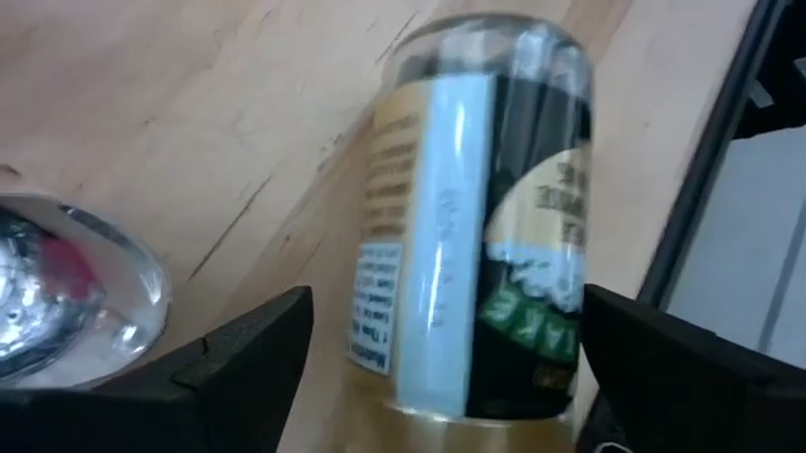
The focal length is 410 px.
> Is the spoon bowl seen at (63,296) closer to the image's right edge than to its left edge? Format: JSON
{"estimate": "no"}
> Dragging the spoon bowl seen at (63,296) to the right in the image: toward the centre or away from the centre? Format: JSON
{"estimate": "toward the centre"}
